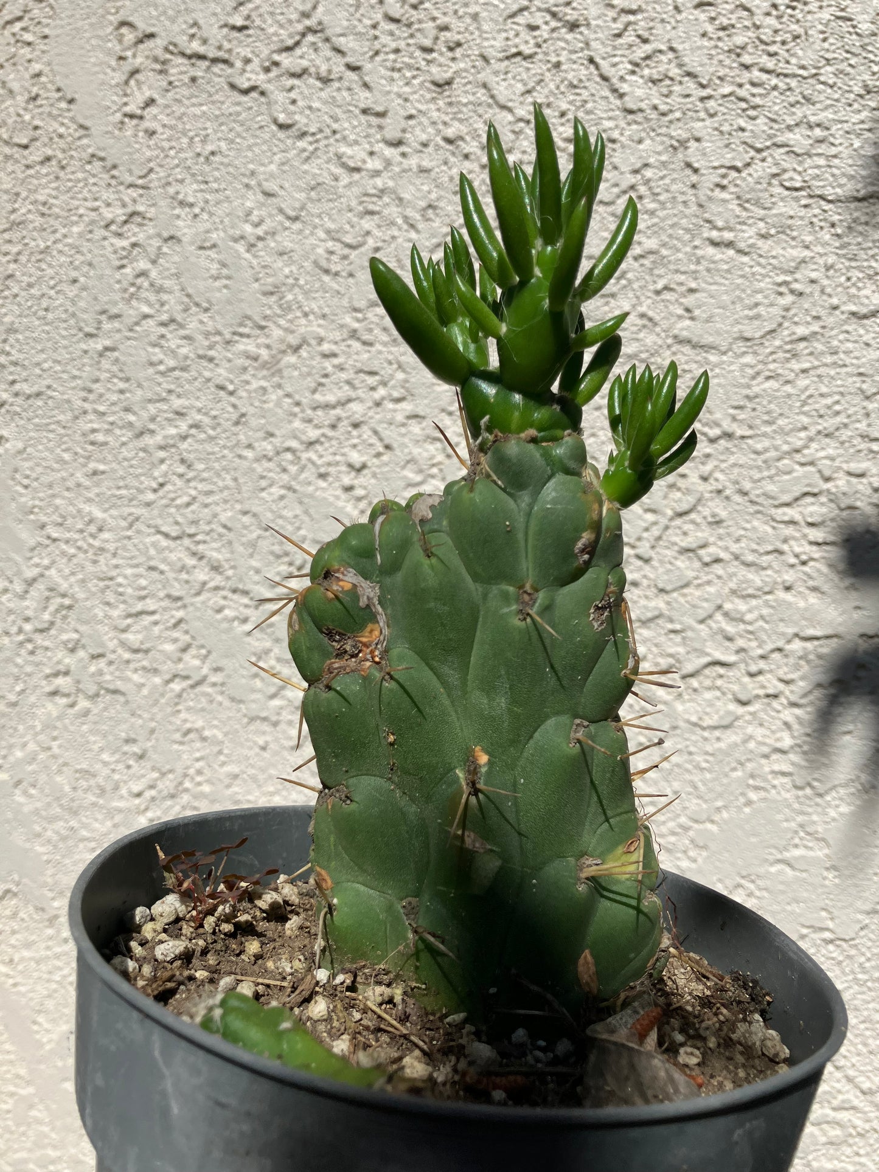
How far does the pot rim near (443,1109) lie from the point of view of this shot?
21.2 cm
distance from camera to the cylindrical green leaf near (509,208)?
25.6 cm
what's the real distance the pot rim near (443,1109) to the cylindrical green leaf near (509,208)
17.2 cm
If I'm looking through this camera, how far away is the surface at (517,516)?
25.8 cm
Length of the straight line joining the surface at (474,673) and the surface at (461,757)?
1.8 cm
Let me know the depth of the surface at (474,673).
26.2 cm
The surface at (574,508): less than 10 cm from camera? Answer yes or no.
no
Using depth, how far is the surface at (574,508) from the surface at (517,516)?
1.2 cm
